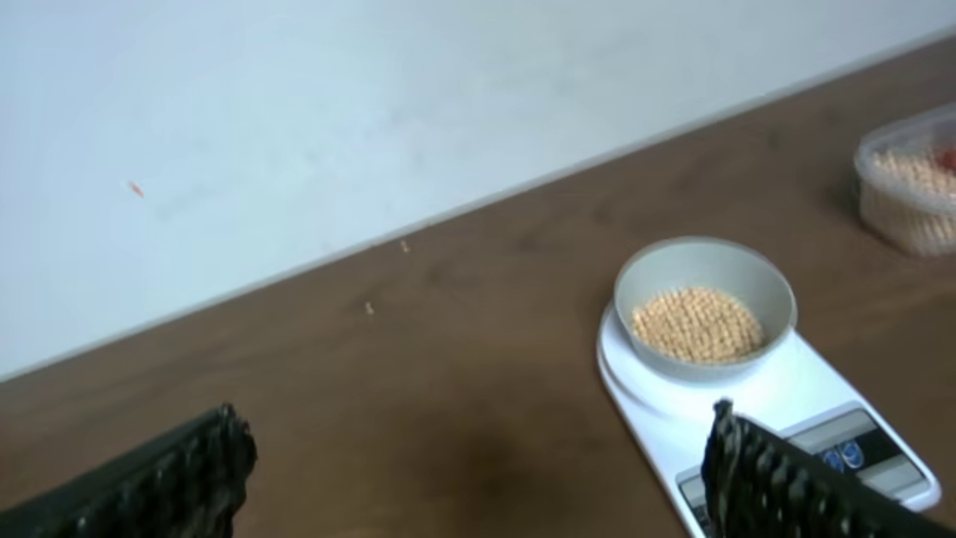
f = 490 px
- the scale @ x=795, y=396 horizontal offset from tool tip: 0.223 metres to the right
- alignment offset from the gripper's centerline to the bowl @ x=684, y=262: 0.164 metres to the right; 0.095 metres down
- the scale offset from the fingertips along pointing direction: 0.197 metres
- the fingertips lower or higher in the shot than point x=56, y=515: higher
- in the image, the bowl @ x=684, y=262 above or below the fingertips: above
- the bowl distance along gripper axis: 0.284 metres
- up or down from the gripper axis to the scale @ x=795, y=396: down
